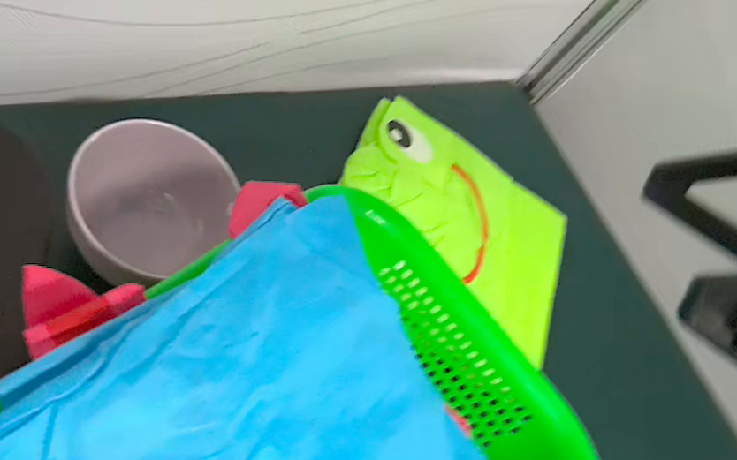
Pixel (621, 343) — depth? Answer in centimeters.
roughly 62.2 centimeters
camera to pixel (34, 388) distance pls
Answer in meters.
roughly 0.225 meters
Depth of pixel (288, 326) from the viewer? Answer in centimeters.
roughly 29.3 centimeters
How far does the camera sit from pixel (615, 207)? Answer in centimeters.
roughly 76.7 centimeters
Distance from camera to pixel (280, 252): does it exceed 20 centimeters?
yes
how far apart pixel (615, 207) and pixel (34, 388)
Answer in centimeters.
roughly 68.6 centimeters
